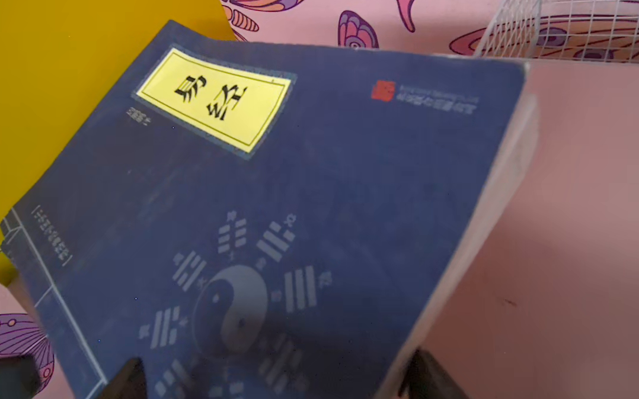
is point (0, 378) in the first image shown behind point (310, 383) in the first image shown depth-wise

Yep.

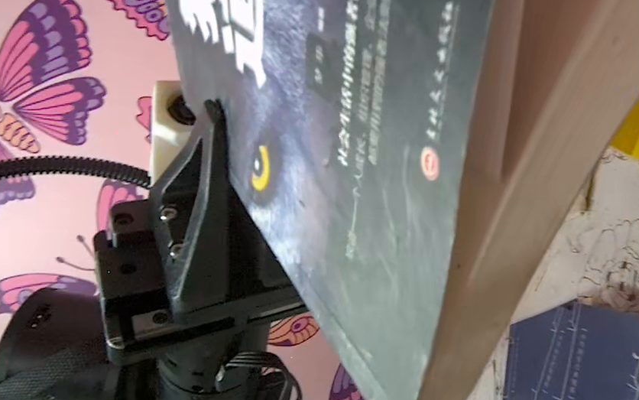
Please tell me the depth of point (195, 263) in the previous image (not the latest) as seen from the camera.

11.8 centimetres.

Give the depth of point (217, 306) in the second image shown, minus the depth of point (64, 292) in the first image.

11.5 centimetres.

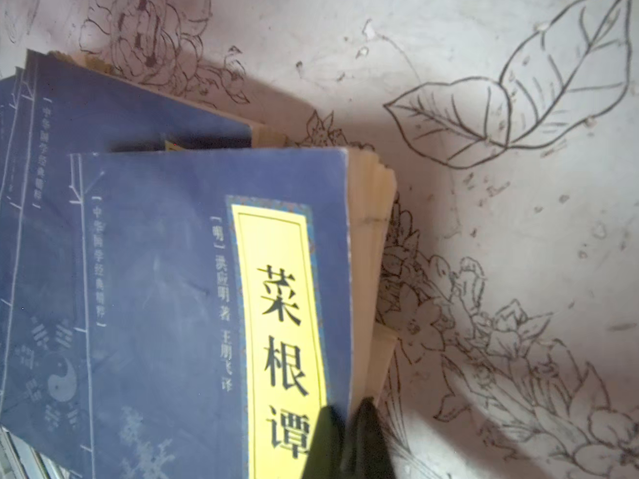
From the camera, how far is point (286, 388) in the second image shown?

36.5 centimetres.

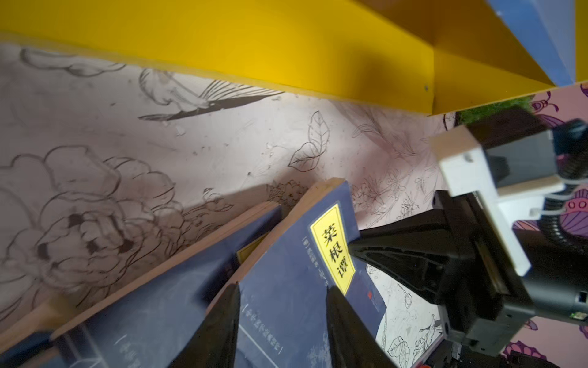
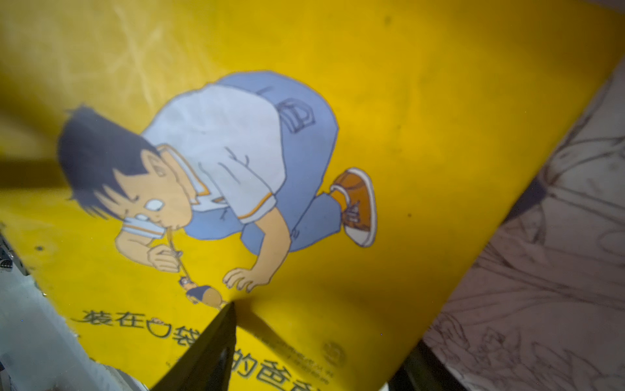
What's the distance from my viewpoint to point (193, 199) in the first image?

13.3 centimetres.

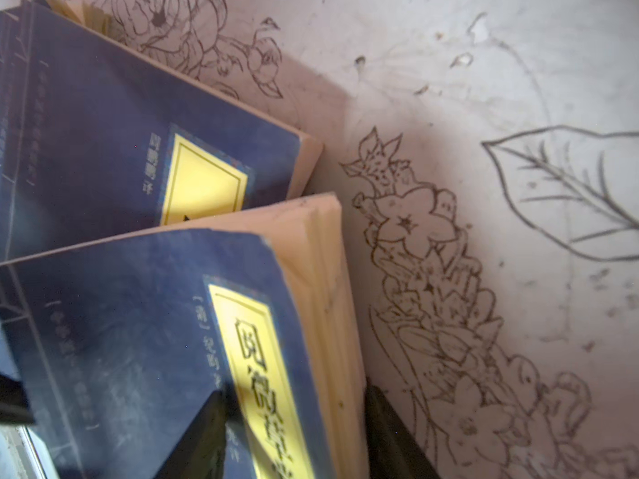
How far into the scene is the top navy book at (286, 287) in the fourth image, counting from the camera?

15.3 centimetres.

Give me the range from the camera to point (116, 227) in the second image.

27.6 centimetres.

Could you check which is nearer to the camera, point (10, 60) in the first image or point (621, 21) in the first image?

Point (10, 60) in the first image.

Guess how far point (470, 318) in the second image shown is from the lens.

10.4 centimetres.

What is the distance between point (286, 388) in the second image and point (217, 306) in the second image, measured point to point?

13.5 centimetres.

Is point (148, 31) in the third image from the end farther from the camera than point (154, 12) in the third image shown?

Nope.

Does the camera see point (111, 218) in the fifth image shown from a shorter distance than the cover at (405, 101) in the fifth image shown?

Nope.

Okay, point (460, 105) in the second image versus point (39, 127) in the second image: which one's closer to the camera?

Point (460, 105) in the second image.

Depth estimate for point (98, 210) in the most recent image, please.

11.0 centimetres.

